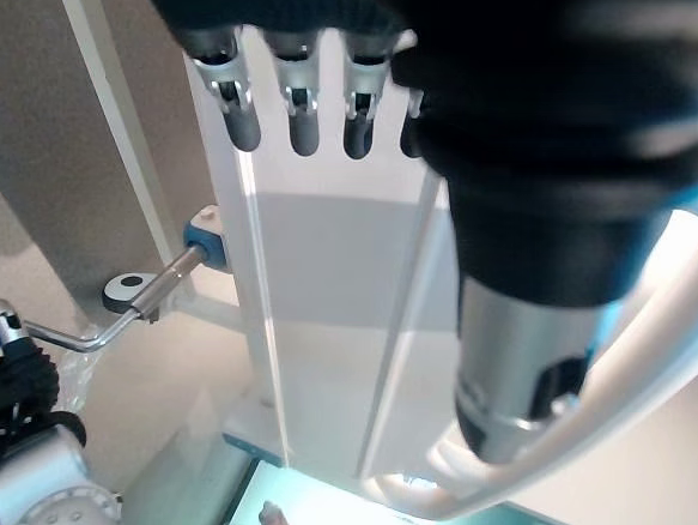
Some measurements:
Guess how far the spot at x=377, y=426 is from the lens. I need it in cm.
Around 39.7 cm.
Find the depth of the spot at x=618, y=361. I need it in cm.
Around 22.9 cm.
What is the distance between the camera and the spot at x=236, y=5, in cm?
Around 7.5 cm.
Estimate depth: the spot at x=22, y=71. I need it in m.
Around 0.521 m.
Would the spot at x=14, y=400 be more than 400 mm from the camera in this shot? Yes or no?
No.
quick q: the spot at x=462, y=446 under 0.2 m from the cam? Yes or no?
No.
